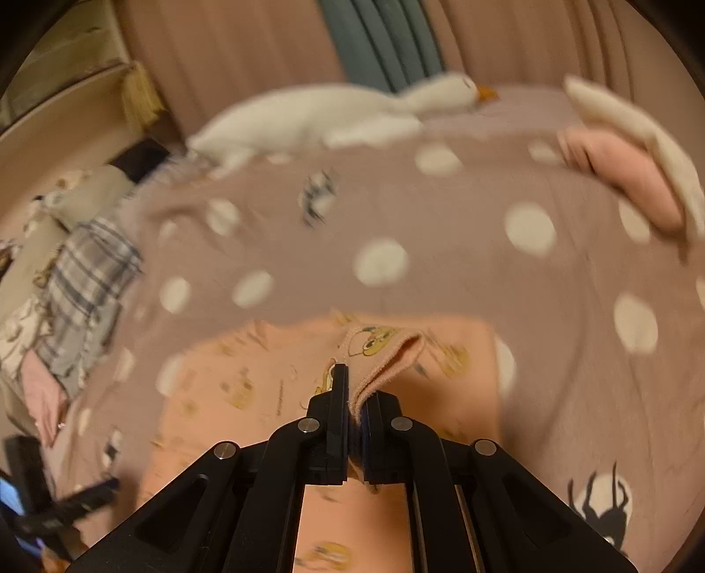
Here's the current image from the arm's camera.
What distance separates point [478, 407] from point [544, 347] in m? It comes to 0.082 metres.
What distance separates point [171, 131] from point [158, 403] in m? It comes to 1.463 metres.
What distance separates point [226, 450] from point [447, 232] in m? It comes to 0.304 metres.
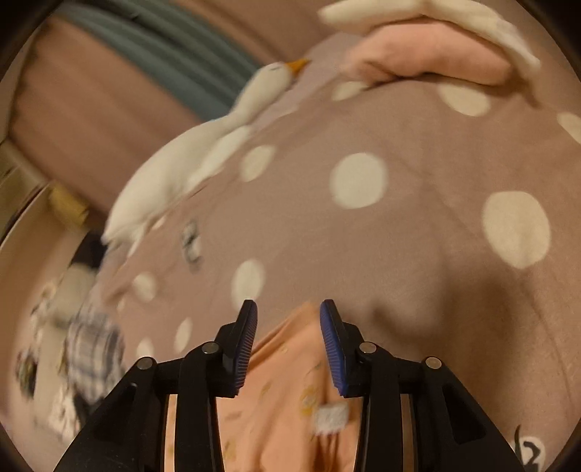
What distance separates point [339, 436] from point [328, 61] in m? It comes to 0.779 metres.
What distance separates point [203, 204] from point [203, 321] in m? It comes to 0.216 metres.
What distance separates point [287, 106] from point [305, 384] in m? It comes to 0.572 metres.
